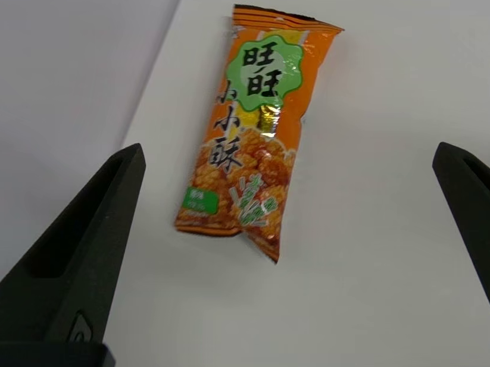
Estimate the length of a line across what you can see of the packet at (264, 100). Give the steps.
Physical size ≈ 20.5 cm
Edge pixels: (226, 235), (289, 14)
Size in the image = √((289 - 226)² + (235 - 14)²) = 230 px
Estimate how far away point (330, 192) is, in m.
0.33
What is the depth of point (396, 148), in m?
0.32
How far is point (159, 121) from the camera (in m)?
0.39
